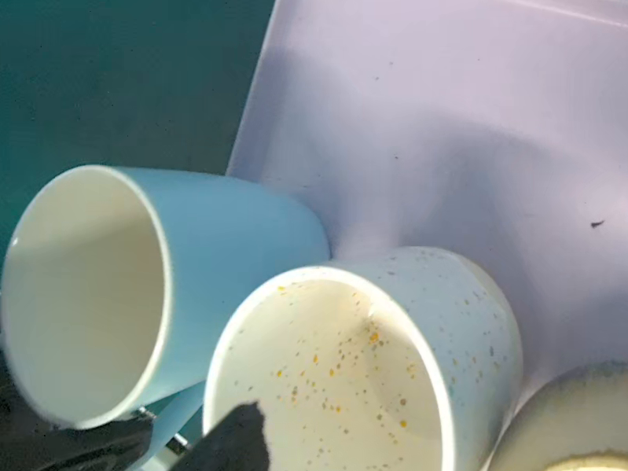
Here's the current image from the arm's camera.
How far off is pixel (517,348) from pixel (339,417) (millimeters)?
79 millimeters
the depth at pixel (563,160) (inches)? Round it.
9 inches
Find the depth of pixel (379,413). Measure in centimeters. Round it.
26 centimeters
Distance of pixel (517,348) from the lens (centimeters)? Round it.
21 centimeters
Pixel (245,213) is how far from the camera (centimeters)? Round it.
24 centimeters
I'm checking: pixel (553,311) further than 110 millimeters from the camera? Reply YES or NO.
YES
